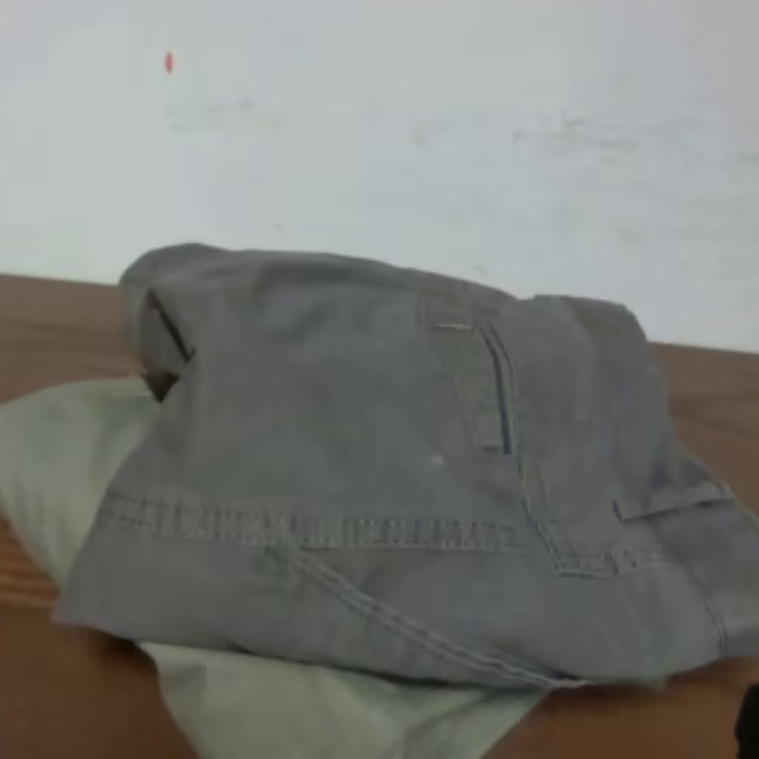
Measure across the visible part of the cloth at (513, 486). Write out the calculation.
True size ≈ 22.2 cm
Endpoints: (149, 434), (757, 522)
Size in the image = sqrt((757 - 149)^2 + (522 - 434)^2) = 614 px
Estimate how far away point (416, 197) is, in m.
0.569
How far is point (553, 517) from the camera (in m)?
0.295
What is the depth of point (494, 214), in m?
0.571
